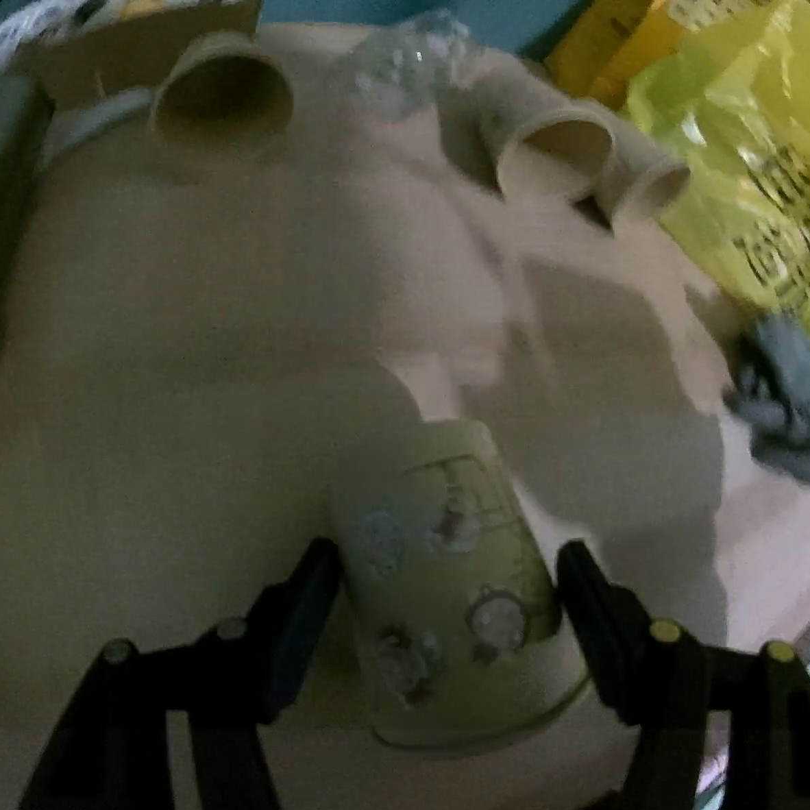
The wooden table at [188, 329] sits 0.142m from the camera.
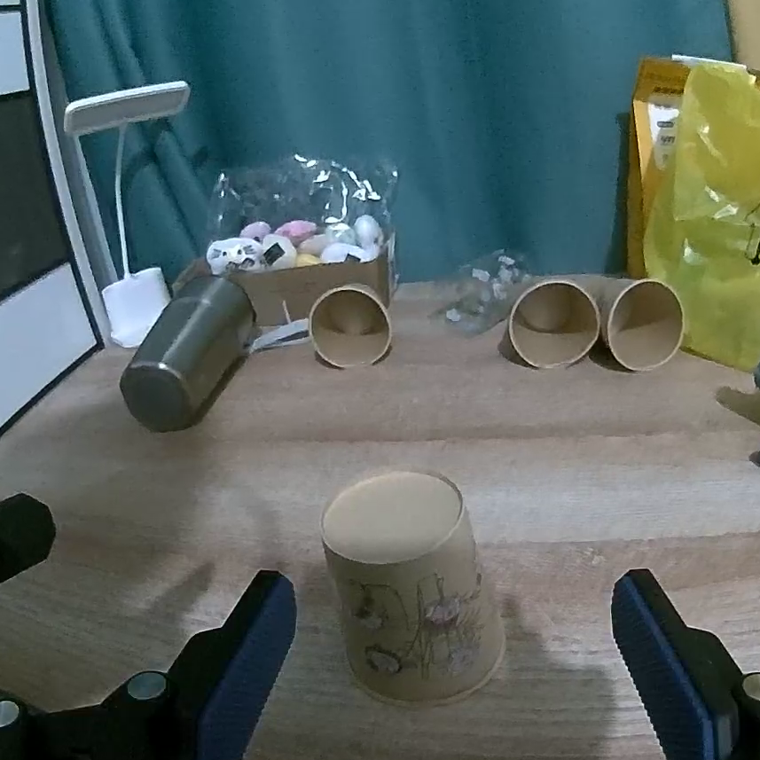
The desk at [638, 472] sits 0.317m from the camera.
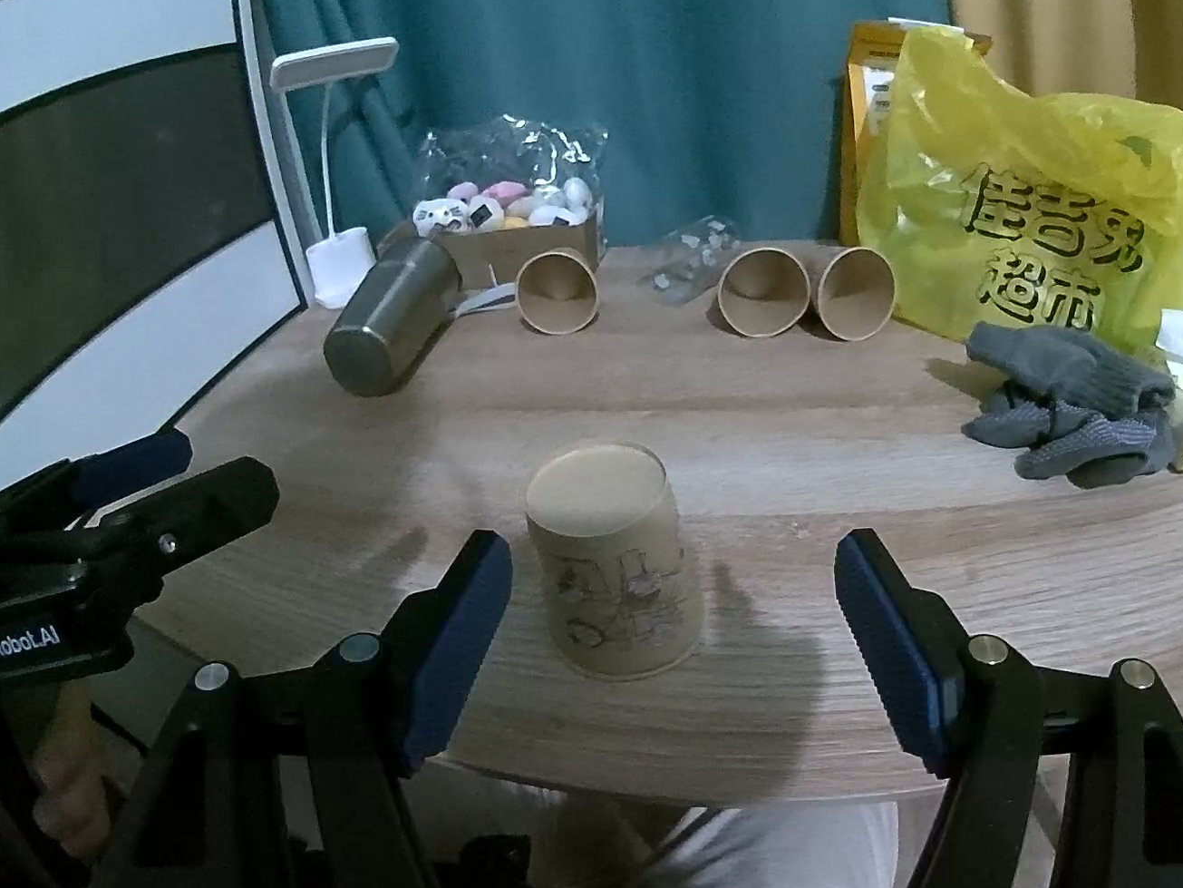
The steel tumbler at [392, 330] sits 0.394m from the camera.
